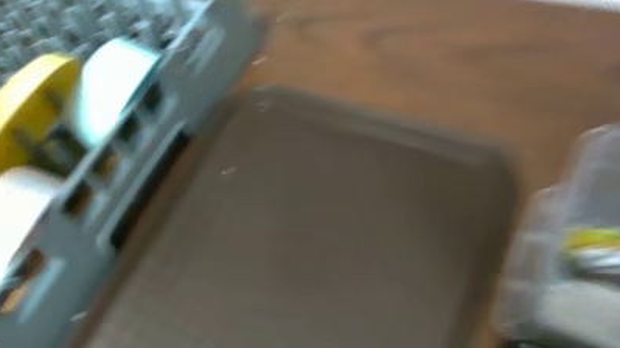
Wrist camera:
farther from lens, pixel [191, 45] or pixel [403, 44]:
Pixel [403, 44].
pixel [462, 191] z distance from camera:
466 mm.
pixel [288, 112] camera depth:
538 mm.
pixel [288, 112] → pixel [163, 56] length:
141 mm.
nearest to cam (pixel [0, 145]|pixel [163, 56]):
Pixel [0, 145].
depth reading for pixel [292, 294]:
428 mm.
